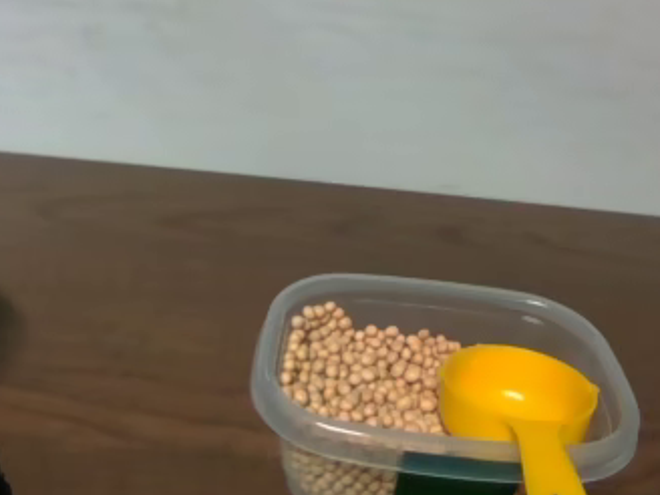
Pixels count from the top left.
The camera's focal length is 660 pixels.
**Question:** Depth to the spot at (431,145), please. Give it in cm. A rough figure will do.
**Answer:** About 62 centimeters from the camera.

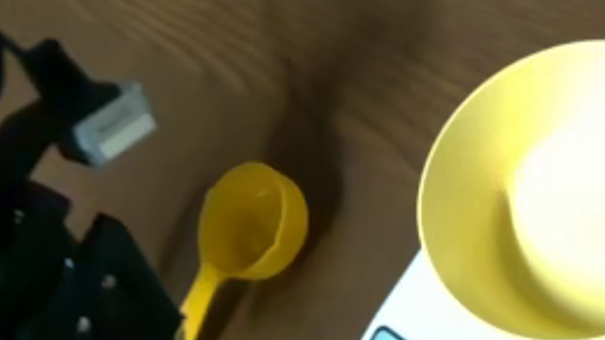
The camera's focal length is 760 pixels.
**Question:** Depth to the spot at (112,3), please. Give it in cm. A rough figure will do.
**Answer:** About 68 centimeters from the camera.

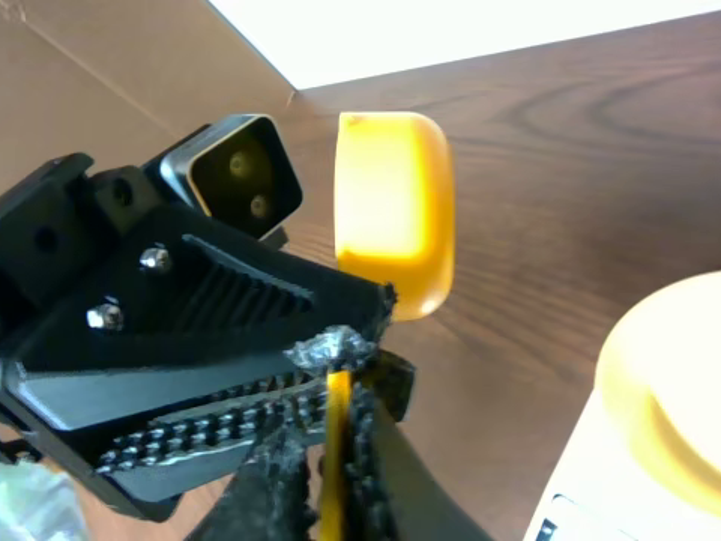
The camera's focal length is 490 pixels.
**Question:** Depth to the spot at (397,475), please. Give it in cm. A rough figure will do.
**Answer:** About 6 centimeters from the camera.

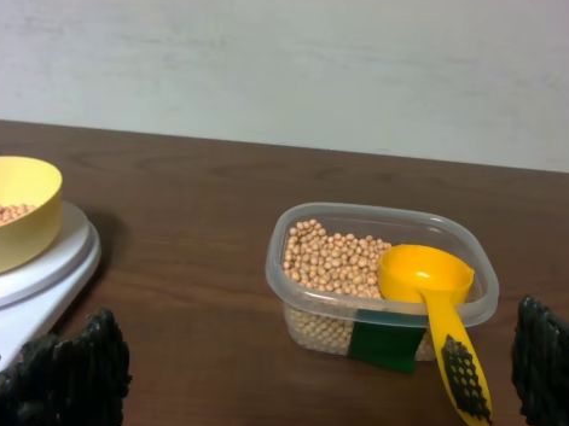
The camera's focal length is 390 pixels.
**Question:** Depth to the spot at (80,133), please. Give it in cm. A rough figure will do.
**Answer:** About 63 centimeters from the camera.

